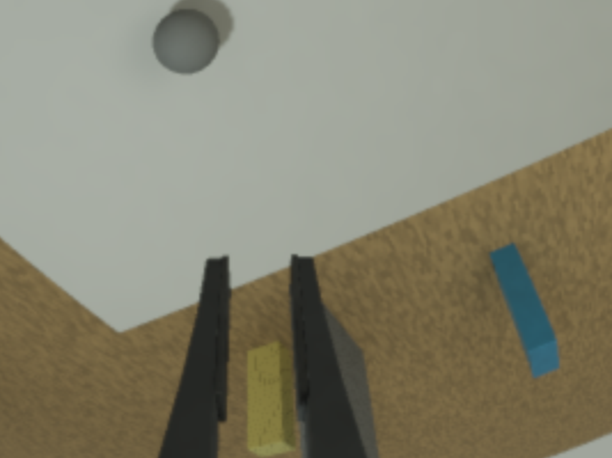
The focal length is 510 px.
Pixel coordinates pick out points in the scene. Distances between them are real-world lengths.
- Report the point-to-point distance between the spot at 411,223 and the spot at 276,115.
- Close to 141 centimeters.
- is the spot at 276,115 behind the ball at 186,42 depth-wise
- Yes.
- Depth reading at the spot at 399,298?
- 199 centimeters.
- distance from the ball at 186,42 to the spot at 248,333?
- Looks like 189 centimeters.
- How far is the spot at 558,81 located from the spot at 271,305?
- 169 centimeters or so.
